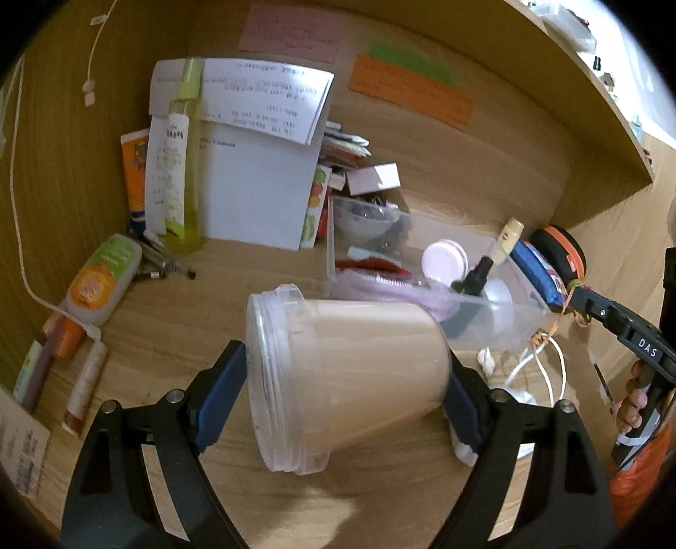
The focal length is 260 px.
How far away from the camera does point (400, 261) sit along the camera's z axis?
36.4 cm

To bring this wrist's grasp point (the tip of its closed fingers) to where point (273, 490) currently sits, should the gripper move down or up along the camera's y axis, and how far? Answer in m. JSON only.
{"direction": "down", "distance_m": 0.102}

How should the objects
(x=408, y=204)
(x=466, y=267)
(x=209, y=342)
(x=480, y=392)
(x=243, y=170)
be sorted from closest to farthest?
(x=480, y=392) < (x=209, y=342) < (x=243, y=170) < (x=466, y=267) < (x=408, y=204)

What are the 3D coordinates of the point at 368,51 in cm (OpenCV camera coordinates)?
(4.5, -32.7, 27.8)

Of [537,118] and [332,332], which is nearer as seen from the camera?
[332,332]

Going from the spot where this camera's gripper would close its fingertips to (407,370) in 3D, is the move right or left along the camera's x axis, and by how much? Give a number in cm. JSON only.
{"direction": "right", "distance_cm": 2.6}

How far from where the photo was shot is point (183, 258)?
26.4cm

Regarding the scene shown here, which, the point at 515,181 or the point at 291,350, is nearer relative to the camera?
the point at 291,350

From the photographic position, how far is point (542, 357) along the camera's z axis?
27.7 cm

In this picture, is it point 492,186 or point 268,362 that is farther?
point 492,186

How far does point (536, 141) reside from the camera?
13.93 inches

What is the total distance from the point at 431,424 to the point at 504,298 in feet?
0.499

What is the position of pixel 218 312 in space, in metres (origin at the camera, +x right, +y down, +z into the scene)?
(-0.111, 0.036, 0.222)

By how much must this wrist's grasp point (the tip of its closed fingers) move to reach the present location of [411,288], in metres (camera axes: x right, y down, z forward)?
(0.057, -0.023, 0.067)

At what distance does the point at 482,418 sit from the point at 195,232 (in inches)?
12.27

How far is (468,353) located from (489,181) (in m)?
0.340

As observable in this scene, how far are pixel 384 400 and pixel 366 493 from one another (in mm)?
111

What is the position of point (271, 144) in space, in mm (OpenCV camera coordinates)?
(-72, -139, 249)

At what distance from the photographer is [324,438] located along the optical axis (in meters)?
0.076

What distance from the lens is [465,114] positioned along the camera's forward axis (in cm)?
33.8

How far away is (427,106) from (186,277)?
0.415m

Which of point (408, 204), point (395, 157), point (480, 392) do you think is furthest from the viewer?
point (408, 204)

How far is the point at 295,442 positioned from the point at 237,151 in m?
0.280

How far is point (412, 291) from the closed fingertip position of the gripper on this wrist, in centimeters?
9.3

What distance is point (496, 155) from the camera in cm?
38.2

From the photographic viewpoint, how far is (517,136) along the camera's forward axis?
13.90 inches

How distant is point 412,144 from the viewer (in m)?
0.374
